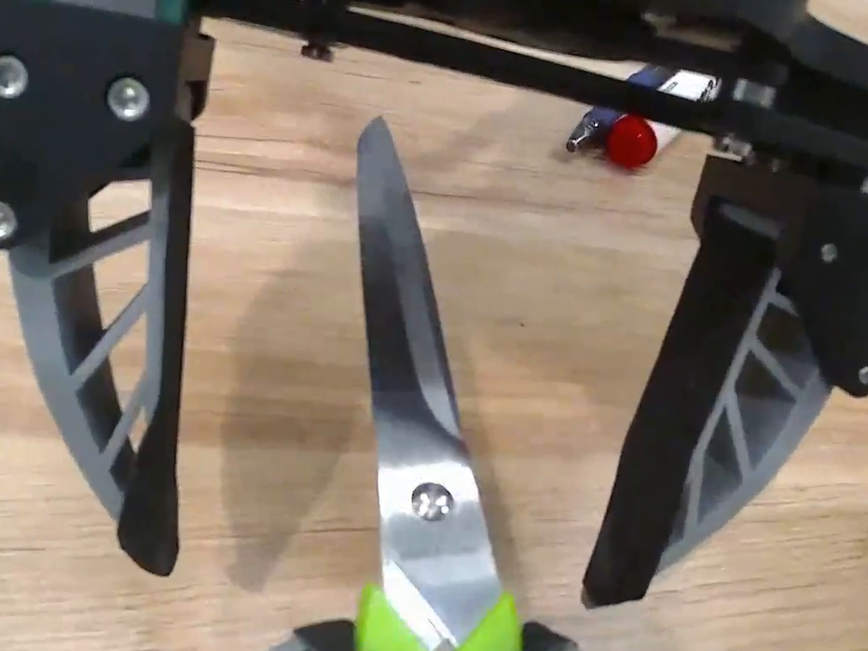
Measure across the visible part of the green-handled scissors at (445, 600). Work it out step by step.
Physical size ≈ 2.2 cm
Opposite edges: (360, 604), (510, 597)
Size in the image = √((510 − 360)² + (604 − 597)²) = 150 px
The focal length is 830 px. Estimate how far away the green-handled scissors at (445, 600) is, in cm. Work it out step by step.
Distance = focal length × physical size ÷ size in the image = 830 × 2.2 ÷ 150 = 12.2 cm
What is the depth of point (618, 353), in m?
0.248
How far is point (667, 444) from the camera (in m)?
0.152
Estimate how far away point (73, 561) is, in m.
0.179
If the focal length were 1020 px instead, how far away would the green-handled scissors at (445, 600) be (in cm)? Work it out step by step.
Distance = focal length × physical size ÷ size in the image = 1020 × 2.2 ÷ 150 = 15.0 cm
